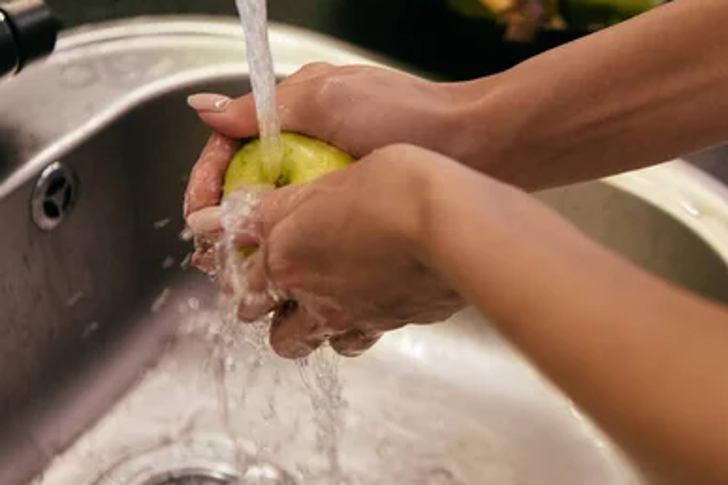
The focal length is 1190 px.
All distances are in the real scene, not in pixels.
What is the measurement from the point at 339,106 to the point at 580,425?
0.31m

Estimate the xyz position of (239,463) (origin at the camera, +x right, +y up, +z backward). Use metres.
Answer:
(-0.09, -0.15, -0.83)

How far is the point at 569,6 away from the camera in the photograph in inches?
36.1

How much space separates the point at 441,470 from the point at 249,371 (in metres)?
0.16

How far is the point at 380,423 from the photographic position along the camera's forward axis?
2.78 ft

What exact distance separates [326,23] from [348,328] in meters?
0.41

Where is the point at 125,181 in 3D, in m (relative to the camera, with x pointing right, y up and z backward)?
(-0.17, 0.04, -0.84)

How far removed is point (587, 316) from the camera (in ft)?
1.32

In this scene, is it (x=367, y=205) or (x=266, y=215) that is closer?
(x=367, y=205)

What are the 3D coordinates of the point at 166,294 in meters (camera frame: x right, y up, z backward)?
(-0.15, -0.04, -0.90)

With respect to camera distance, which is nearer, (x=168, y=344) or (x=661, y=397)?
(x=661, y=397)

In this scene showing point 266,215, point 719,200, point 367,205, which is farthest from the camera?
point 719,200

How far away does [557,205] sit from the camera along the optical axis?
0.84 metres

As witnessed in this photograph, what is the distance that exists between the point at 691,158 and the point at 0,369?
0.50 metres

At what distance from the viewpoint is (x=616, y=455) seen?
32.1 inches

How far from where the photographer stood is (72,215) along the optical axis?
0.80m

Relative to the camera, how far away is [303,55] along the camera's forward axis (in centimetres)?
89

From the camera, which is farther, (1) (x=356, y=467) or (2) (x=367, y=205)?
(1) (x=356, y=467)

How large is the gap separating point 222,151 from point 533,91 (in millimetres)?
181

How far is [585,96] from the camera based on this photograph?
0.63 m

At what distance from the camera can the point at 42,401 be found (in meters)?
0.81

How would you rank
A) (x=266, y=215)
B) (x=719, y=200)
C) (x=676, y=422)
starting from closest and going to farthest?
(x=676, y=422) < (x=266, y=215) < (x=719, y=200)

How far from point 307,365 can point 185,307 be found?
0.40ft
